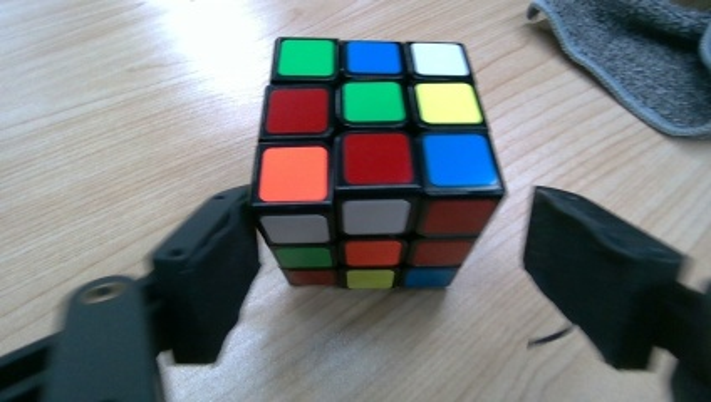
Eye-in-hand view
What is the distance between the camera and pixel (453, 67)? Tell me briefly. Depth: 89 mm.
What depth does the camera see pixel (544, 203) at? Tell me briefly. 82 mm or so.
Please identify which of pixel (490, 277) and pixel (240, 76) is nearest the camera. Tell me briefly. Going with pixel (490, 277).
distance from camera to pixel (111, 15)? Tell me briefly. Maybe 209 mm.
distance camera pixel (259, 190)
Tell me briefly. Looks like 74 mm.
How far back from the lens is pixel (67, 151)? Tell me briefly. Close to 156 mm.
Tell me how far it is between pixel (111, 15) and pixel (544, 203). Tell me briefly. roughly 248 mm
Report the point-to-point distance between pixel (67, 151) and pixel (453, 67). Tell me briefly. Close to 163 mm.
